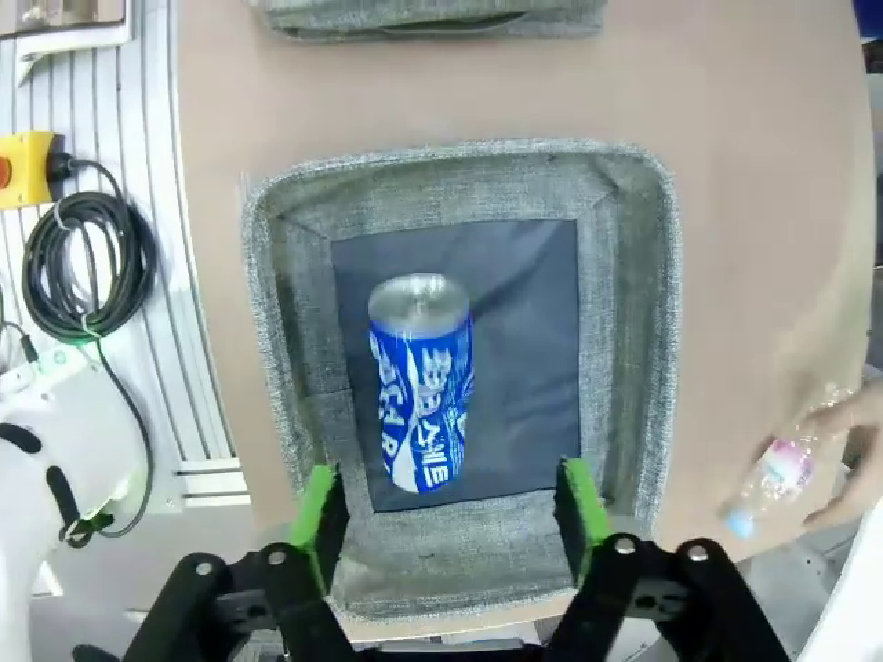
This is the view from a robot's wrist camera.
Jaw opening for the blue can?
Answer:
5.7 centimetres
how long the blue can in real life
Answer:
13.7 centimetres
